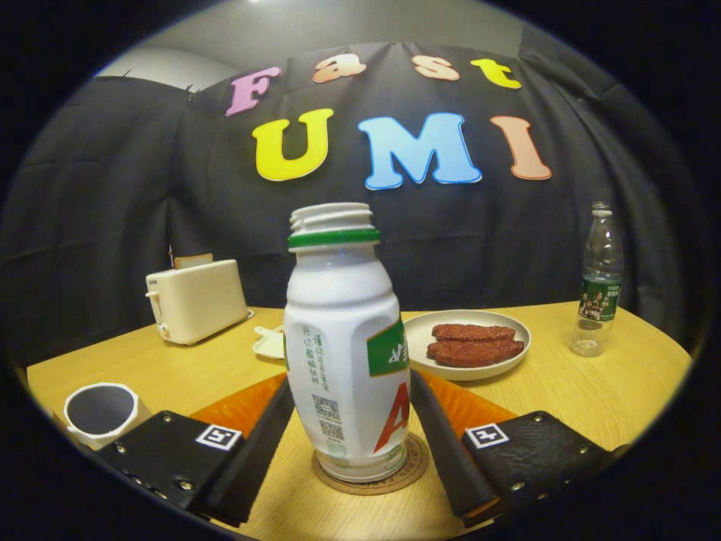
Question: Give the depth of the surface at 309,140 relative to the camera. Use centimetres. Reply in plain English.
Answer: The estimated depth of the surface at 309,140 from the camera is 76.2 cm.

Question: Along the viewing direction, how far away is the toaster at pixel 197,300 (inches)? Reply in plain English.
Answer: Relative to the camera, the toaster at pixel 197,300 sits at a depth of 18.2 in.

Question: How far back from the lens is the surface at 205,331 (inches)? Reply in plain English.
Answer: The surface at 205,331 appears at a camera distance of 18.0 in.

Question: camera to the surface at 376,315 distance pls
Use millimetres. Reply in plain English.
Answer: The estimated depth of the surface at 376,315 from the camera is 92 mm.

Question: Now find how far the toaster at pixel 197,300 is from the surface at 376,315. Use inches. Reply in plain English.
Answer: The surface at 376,315 and the toaster at pixel 197,300 sit about 20.8 in from each other.

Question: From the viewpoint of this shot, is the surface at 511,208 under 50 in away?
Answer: Yes.

